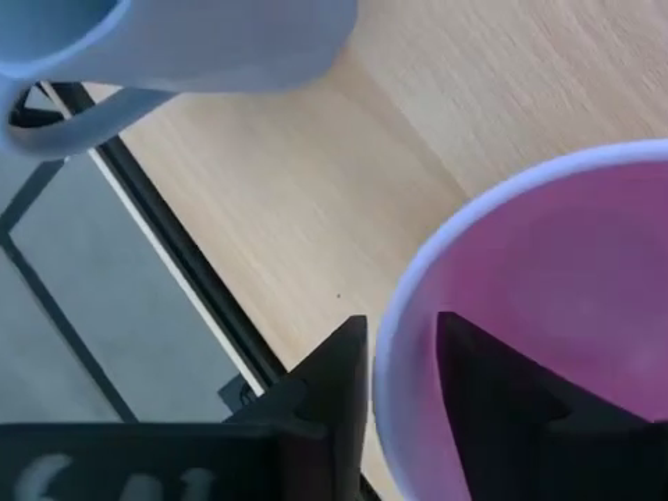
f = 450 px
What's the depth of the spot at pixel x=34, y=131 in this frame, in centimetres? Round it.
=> about 14 centimetres
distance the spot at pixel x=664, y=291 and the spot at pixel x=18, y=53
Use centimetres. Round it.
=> about 17 centimetres
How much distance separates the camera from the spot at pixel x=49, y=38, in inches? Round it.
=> about 4 inches
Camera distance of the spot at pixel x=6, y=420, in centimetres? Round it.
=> about 205 centimetres
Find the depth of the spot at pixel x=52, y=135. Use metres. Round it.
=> about 0.14 metres
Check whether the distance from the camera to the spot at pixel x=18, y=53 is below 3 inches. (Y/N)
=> N
